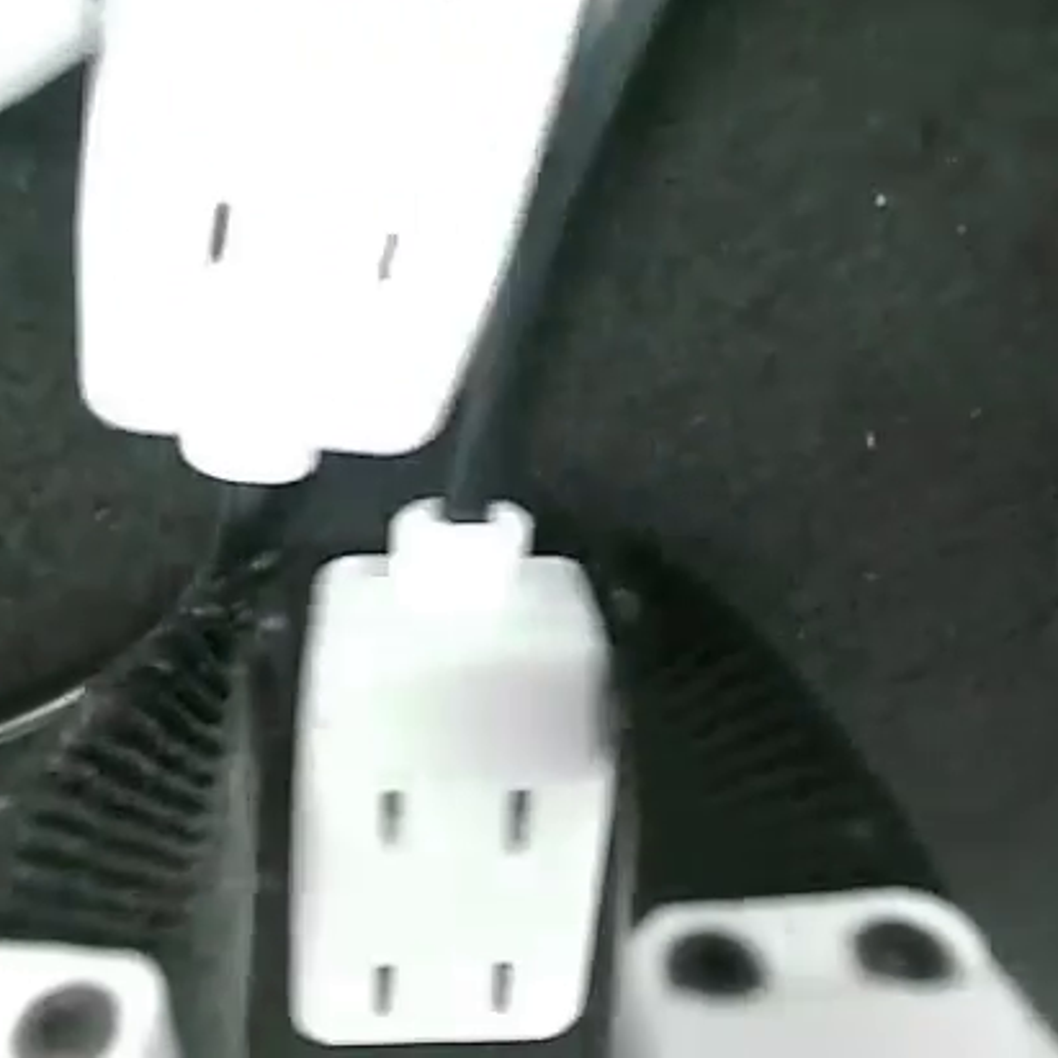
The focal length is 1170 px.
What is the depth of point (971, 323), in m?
0.119
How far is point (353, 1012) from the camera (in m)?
0.123
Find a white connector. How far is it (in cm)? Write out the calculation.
Location: (346, 3)
Edge pixels: (88, 126), (535, 160)
Size in the image = √((535 − 88)² + (160 − 126)²) = 448 px
True size ≈ 3.4 cm
Depth = focal length × true size ÷ size in the image = 1170 × 3.4 ÷ 448 = 8.9 cm
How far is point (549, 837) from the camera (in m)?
0.115
